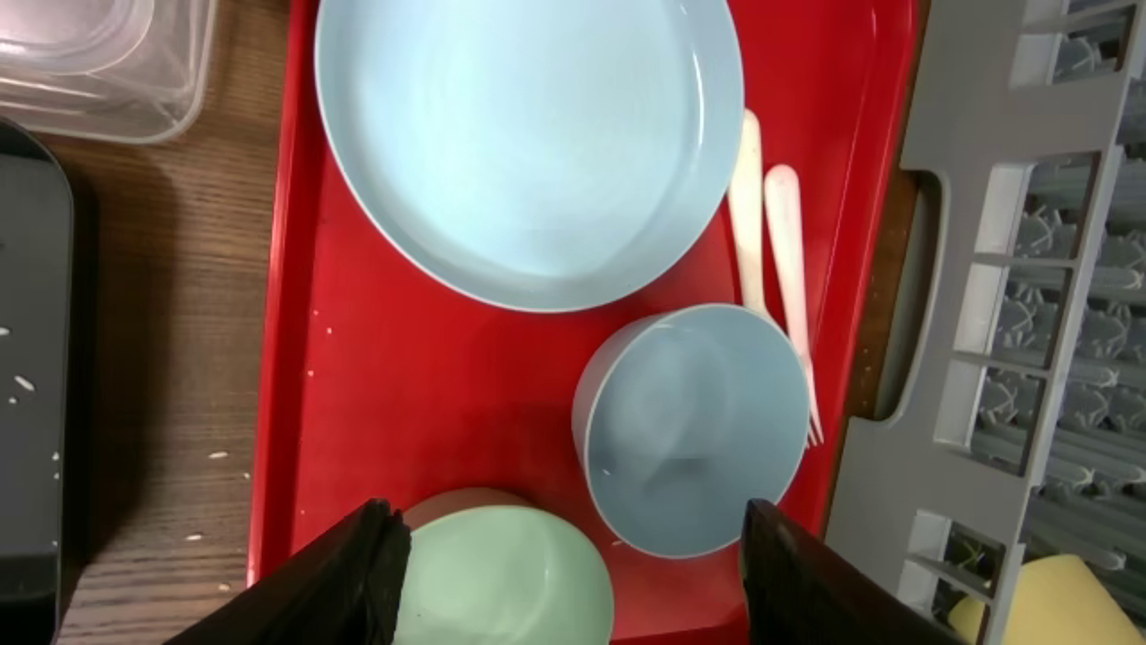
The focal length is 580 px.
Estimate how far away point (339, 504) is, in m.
0.26
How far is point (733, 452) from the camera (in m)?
0.30
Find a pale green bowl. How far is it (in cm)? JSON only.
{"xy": [507, 574], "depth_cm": 28.1}
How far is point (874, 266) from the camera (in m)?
0.35
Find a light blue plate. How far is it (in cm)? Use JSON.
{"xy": [530, 117], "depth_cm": 25.7}
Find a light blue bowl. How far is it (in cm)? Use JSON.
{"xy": [690, 405], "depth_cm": 30.8}
